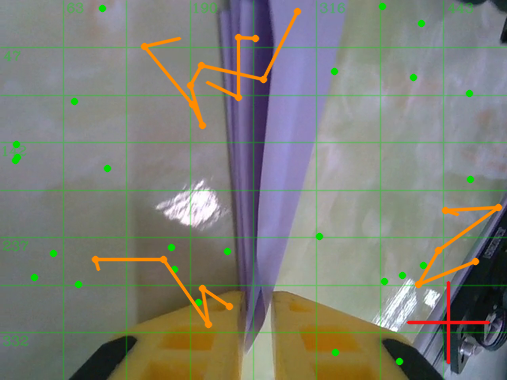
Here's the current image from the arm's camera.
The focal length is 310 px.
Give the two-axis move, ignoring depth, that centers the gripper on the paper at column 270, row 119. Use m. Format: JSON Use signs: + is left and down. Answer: {"left_m": -0.003, "down_m": -0.048}
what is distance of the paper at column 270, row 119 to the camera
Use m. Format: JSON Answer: {"estimate_m": 0.084}
